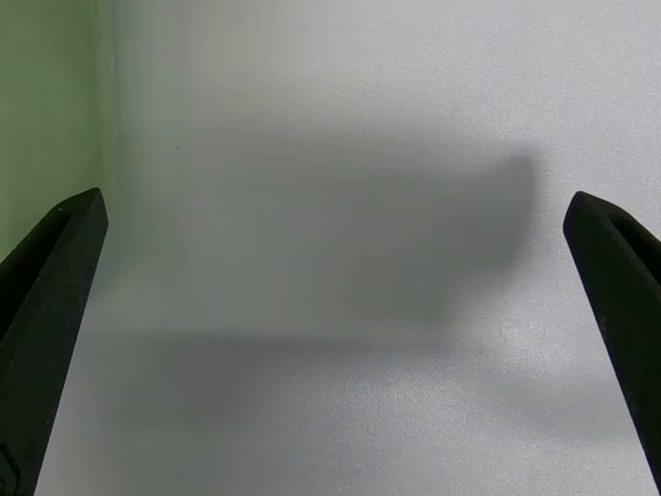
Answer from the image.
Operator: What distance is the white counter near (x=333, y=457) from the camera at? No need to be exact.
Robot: 0.16 metres
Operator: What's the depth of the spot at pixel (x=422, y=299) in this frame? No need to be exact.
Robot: 0.15 metres
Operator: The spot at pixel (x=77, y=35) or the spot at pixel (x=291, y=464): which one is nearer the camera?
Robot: The spot at pixel (x=77, y=35)
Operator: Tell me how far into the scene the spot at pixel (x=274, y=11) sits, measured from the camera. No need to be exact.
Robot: 0.14 metres
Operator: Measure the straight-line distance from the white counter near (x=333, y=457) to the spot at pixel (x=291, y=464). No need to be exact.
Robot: 0.01 metres
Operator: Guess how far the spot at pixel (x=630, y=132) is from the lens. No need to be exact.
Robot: 0.15 metres
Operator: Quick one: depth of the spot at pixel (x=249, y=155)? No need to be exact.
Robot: 0.14 metres
